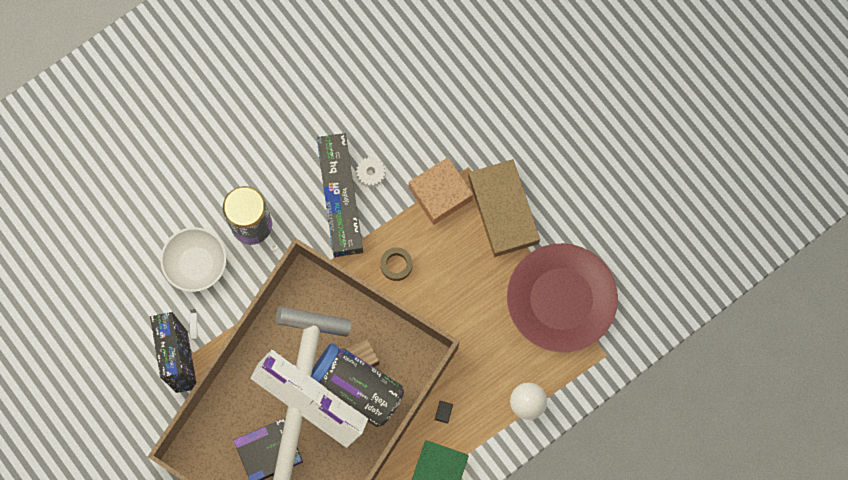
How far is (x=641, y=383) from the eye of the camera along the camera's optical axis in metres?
3.416

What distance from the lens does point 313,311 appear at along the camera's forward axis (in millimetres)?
2573

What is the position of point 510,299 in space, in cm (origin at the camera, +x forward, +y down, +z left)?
(256.6, 9.3, -13.5)

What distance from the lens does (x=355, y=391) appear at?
8.013 feet

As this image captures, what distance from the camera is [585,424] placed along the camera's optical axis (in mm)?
3396

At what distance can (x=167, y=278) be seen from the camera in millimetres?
2550

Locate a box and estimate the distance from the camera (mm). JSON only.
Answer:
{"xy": [440, 191], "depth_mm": 2578}

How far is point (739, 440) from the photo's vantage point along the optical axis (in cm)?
339.0

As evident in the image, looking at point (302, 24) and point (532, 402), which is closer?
point (532, 402)

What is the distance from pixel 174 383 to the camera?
2455 mm

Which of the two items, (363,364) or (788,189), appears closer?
(363,364)

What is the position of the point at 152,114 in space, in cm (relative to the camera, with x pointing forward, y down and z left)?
(264.8, -20.3, 43.8)

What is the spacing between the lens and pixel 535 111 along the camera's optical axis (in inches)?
104.43

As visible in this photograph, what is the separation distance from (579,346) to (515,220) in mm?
221

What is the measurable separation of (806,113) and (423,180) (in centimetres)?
63.4

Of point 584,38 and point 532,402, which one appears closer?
point 532,402

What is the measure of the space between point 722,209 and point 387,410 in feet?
2.081

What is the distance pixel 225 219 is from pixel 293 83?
25.0 centimetres
